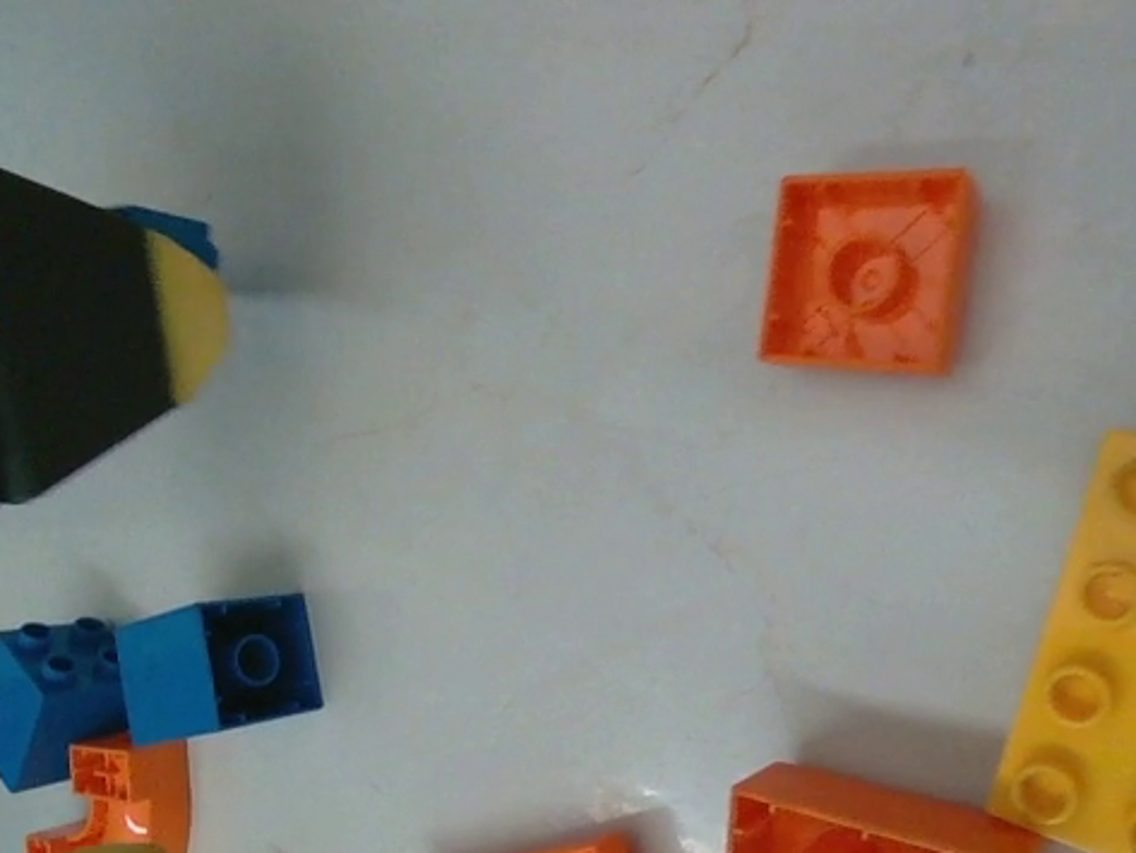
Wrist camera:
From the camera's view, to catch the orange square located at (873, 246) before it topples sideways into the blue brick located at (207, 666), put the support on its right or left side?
Left.
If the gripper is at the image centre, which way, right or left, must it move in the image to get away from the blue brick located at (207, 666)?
Right.
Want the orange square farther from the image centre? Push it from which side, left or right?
Left.
